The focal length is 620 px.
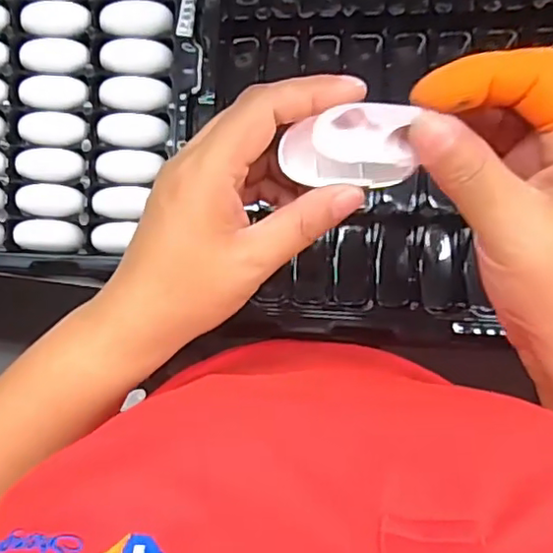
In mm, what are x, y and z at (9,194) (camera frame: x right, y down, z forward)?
(-236, -73, 516)

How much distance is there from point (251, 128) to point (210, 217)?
4.0 cm

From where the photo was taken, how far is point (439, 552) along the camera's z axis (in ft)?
0.60

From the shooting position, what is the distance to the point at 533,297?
0.859 feet

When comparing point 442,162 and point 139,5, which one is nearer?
point 442,162

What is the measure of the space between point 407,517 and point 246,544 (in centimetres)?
5.1

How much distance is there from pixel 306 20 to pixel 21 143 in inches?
10.10

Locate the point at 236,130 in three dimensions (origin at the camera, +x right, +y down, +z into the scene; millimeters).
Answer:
(-18, -59, 258)

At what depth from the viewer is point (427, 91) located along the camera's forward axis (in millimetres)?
260

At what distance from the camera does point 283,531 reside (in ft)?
0.61

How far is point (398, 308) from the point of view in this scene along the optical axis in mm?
491

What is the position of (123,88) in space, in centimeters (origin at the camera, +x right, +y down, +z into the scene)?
(-13.5, -16.2, 53.2)

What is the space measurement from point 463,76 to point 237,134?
3.39 inches

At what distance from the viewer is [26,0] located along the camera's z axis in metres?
0.52

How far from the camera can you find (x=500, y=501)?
0.20 meters

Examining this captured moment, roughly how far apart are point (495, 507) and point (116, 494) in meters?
0.12

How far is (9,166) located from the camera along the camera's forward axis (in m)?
0.52

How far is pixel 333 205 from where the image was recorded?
28.0 cm

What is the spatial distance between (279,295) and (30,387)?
9.46 inches

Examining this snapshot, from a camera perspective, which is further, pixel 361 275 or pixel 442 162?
pixel 361 275
